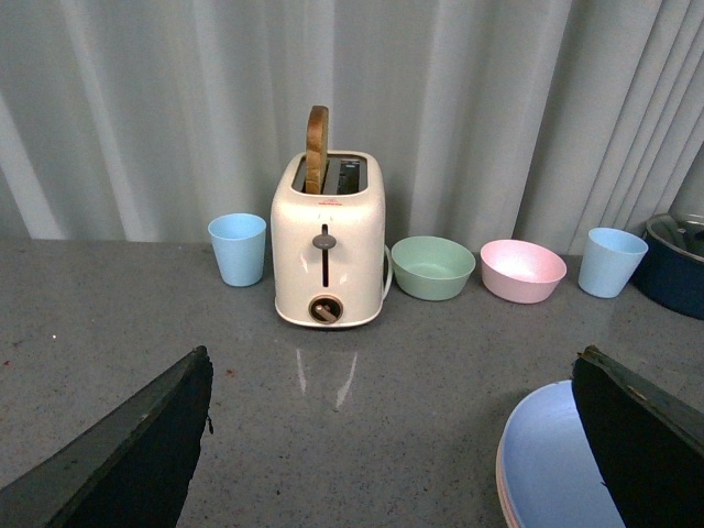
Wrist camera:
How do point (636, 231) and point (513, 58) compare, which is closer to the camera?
point (513, 58)

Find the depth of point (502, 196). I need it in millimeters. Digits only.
663

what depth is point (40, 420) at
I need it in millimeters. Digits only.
418

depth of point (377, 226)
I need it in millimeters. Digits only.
478

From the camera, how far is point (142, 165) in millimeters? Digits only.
663

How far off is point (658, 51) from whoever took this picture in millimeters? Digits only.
547

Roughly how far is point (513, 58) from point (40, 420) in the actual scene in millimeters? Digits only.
676

